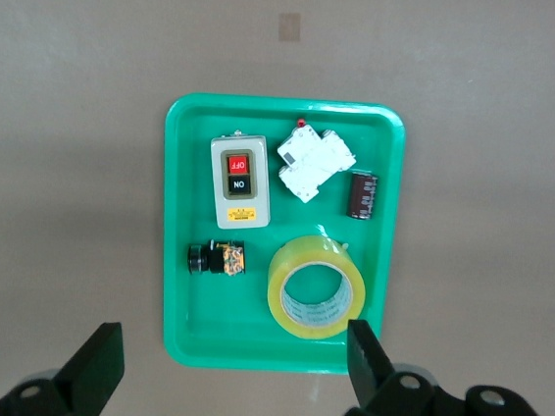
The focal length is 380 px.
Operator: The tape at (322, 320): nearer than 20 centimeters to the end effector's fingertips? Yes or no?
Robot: no
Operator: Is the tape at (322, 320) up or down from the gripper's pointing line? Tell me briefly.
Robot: Shift down.
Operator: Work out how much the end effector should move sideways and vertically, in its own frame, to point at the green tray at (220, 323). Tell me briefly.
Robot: The gripper should go 4.3 centimeters left and 14.5 centimeters down.
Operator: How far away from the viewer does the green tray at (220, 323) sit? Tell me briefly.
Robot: About 49.0 centimeters.
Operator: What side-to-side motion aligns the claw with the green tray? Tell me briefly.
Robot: Probably 4.3 centimeters left.
